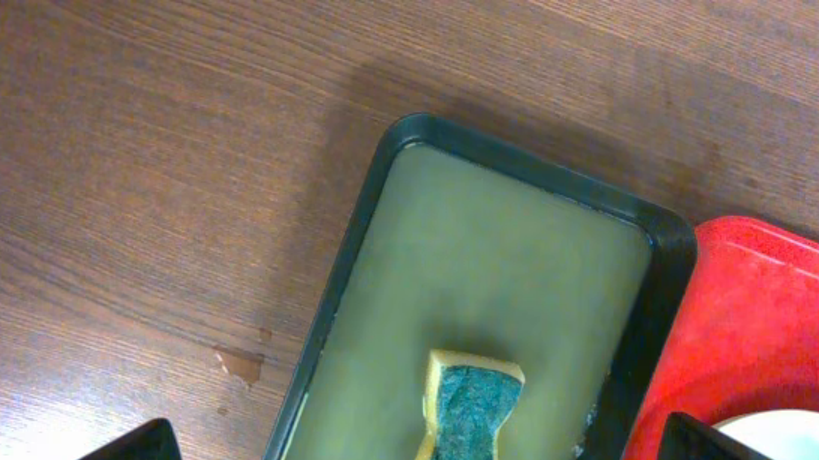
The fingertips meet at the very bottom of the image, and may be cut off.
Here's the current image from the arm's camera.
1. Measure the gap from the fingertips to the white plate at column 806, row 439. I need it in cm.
34.3 centimeters.
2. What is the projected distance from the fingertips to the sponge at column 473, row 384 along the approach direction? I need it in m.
0.149 meters.
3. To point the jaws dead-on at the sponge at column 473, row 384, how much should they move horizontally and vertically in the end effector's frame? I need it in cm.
Right: 2.9 centimeters; down: 10.7 centimeters.
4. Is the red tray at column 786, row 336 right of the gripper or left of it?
Right.
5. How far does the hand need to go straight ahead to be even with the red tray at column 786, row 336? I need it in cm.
19.6 centimeters.
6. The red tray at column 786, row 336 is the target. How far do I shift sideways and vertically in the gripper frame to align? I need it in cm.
Right: 24.0 centimeters; down: 10.6 centimeters.
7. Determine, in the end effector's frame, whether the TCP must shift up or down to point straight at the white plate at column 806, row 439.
Down.
